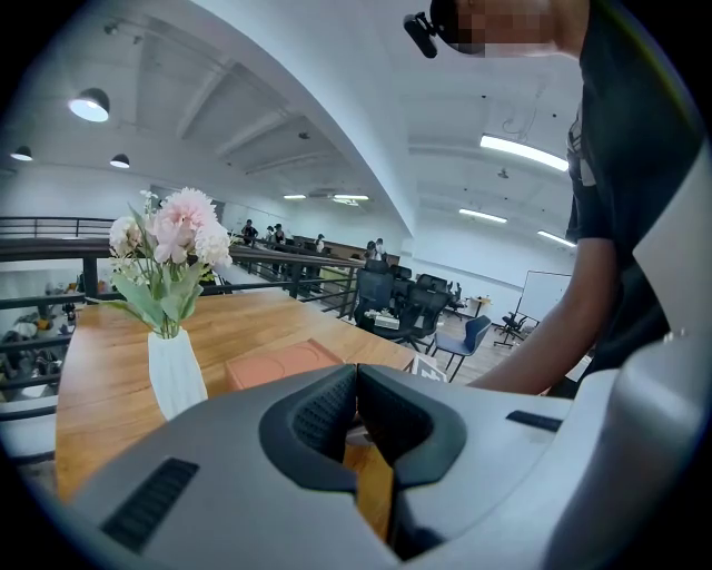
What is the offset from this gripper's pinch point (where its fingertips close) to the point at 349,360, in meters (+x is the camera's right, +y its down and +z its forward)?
(-0.033, 0.227, 0.472)

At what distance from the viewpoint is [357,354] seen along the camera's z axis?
0.630 m

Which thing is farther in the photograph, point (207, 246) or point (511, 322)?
point (511, 322)

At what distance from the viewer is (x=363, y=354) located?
0.640m

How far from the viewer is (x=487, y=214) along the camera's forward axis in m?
4.168

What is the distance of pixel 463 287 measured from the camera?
5.151 m

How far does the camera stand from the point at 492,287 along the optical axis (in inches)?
188.07

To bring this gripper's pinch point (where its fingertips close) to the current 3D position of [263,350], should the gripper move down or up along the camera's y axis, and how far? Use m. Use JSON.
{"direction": "down", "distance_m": 0.165}

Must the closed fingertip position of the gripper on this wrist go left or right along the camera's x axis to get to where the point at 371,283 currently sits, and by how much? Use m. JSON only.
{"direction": "right", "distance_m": 0.185}

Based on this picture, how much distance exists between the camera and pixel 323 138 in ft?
9.965

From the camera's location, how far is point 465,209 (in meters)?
4.361

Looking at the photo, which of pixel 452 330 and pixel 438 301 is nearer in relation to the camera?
pixel 438 301

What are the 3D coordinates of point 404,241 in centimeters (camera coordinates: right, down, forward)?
(166.1, -148.4, 564.6)

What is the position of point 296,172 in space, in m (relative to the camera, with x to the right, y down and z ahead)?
(-2.004, -3.719, 4.833)

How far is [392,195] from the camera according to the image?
2.915 metres

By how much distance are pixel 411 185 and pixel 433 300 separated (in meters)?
3.245

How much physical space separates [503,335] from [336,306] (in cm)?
507.8

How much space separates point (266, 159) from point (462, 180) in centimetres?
558.7

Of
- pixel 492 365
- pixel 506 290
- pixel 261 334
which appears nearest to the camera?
pixel 261 334

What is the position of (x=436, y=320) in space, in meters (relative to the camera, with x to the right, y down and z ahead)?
(1.145, 0.525, 2.251)

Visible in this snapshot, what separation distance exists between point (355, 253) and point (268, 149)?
4.175 meters

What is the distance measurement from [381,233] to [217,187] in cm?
580.1

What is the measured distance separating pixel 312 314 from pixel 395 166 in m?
3.106

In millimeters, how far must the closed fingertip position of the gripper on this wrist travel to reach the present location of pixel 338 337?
644

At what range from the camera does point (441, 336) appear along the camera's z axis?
203.3cm

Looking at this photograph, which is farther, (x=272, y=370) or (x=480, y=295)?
(x=480, y=295)

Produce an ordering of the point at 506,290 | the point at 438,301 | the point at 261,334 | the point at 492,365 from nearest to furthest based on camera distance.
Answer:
the point at 261,334, the point at 438,301, the point at 492,365, the point at 506,290
